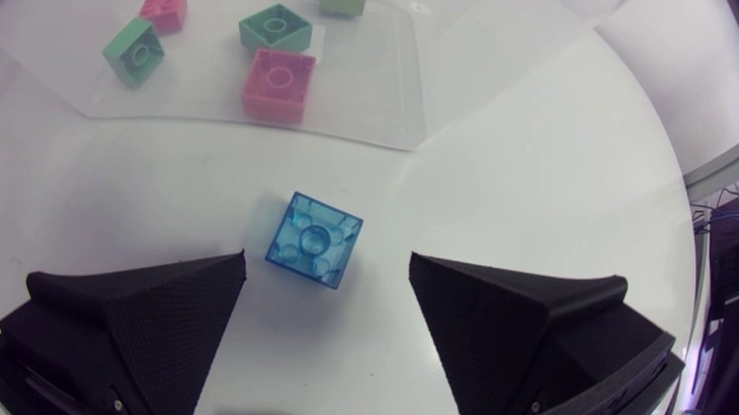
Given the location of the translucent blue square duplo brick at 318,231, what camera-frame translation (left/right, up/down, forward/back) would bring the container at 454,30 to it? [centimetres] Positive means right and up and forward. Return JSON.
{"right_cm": -11.0, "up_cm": -15.2, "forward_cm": -8.8}
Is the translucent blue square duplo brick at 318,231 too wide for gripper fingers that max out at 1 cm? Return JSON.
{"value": true}
